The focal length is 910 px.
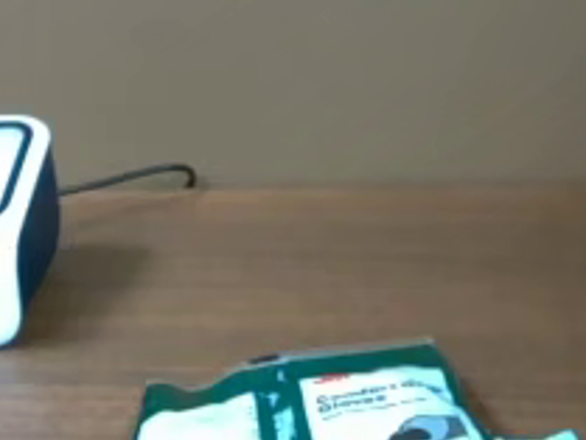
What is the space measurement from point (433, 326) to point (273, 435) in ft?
0.475

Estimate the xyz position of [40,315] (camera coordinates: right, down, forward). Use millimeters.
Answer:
(-139, 52, 495)

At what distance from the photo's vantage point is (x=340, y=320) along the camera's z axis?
0.478 m

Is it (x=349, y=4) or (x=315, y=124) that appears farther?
(x=315, y=124)

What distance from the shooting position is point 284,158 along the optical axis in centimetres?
63.3

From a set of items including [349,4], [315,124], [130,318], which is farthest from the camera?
[315,124]

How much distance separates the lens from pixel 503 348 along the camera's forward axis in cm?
45.2

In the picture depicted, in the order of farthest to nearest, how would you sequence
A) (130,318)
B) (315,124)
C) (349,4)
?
(315,124) → (349,4) → (130,318)

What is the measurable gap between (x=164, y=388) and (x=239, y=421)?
71 mm

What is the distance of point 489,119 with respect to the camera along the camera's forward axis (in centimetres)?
61.0

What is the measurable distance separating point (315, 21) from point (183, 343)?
0.238m

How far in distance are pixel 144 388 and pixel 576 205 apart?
0.310m

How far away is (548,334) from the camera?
46.1cm

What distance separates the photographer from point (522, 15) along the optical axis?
0.577 meters

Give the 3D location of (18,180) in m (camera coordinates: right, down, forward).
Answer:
(-0.147, -0.021, 0.478)

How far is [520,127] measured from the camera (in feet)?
2.003

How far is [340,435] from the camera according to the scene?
0.340 m

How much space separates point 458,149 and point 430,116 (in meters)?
0.031

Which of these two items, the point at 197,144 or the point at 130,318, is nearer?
the point at 130,318

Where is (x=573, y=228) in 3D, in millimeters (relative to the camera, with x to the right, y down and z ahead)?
(170, 5, 563)

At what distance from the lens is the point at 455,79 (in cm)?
59.9

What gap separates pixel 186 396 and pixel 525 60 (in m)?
0.322
